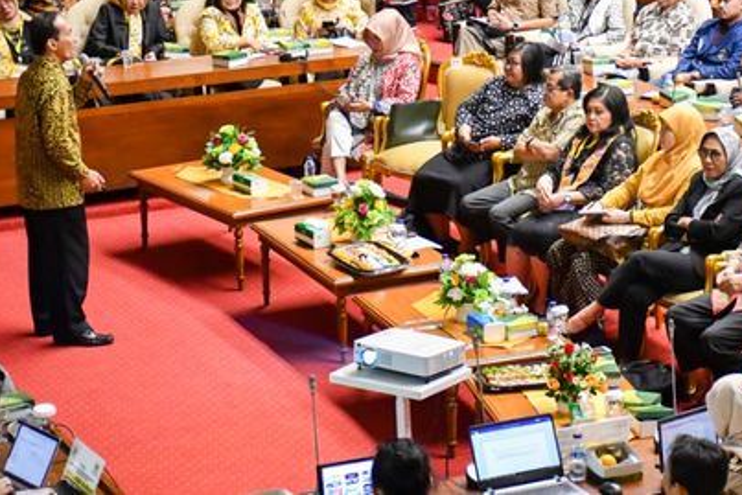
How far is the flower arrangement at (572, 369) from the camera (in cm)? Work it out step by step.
Opposite edges: (570, 339), (570, 408)
True size ≈ 23.0 cm
Size in pixels = 408 − 339 = 69 px
Focal length ≈ 1950 px
Depth = focal length × true size ÷ size in pixels = 1950 × 23.0 ÷ 69 = 650.0 cm
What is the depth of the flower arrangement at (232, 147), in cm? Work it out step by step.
Opposite edges: (202, 158), (263, 158)
True size ≈ 29.8 cm
Size in pixels = 263 − 202 = 61 px
Depth = focal length × true size ÷ size in pixels = 1950 × 29.8 ÷ 61 = 952.6 cm
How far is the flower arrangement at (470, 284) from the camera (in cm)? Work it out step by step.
Opposite edges: (438, 280), (496, 280)
True size ≈ 22.3 cm
Size in pixels = 496 − 438 = 58 px
Depth = focal length × true size ÷ size in pixels = 1950 × 22.3 ÷ 58 = 749.7 cm
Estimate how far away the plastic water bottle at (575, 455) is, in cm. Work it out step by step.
Opposite edges: (575, 429), (575, 481)
True size ≈ 15.9 cm
Size in pixels = 481 − 429 = 52 px
Depth = focal length × true size ÷ size in pixels = 1950 × 15.9 ÷ 52 = 596.2 cm
